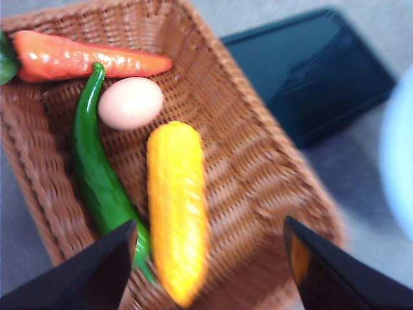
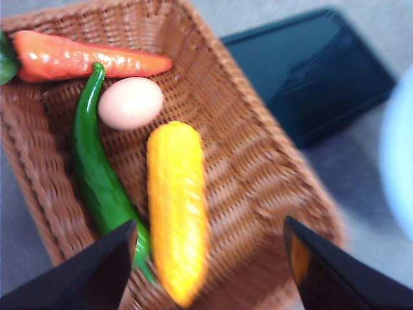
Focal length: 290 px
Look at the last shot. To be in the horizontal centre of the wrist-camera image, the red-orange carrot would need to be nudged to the right.
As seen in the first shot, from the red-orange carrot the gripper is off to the right.
